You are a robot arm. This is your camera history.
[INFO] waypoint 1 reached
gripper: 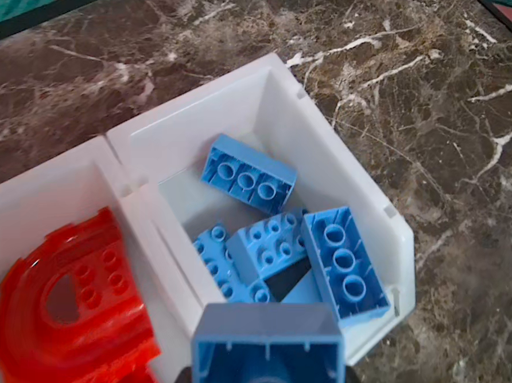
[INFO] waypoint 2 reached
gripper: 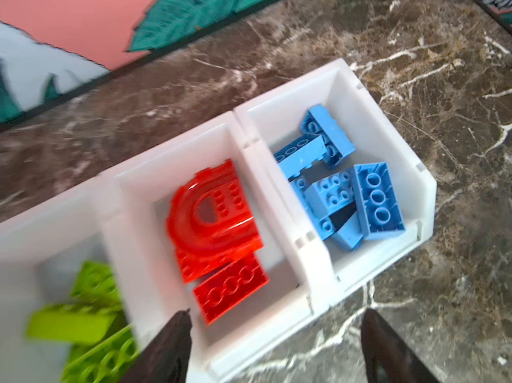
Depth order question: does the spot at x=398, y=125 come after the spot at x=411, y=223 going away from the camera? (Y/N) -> Y
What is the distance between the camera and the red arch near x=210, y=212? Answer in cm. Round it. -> 26 cm from the camera.
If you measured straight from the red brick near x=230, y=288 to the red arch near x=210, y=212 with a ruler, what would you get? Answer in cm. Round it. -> Around 7 cm.
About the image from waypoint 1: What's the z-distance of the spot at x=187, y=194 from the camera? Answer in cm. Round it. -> Estimated at 29 cm.
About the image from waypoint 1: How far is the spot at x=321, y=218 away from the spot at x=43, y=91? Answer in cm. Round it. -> Estimated: 24 cm.
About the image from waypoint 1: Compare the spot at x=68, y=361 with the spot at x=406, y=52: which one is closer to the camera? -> Going with the spot at x=68, y=361.
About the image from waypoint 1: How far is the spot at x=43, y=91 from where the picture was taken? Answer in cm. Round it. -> Its depth is about 31 cm.
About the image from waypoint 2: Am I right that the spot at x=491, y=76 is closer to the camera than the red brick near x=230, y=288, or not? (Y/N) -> N
